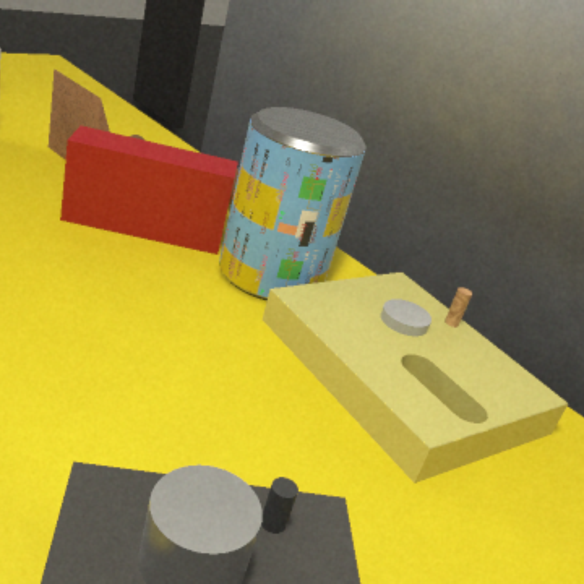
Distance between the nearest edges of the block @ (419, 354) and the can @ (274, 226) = 0.8 centimeters
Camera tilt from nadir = 61°
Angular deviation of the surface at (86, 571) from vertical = 90°
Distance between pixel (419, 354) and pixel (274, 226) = 11.6 centimeters
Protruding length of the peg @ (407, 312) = 0.7 centimeters
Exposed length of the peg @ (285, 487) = 1.9 centimeters
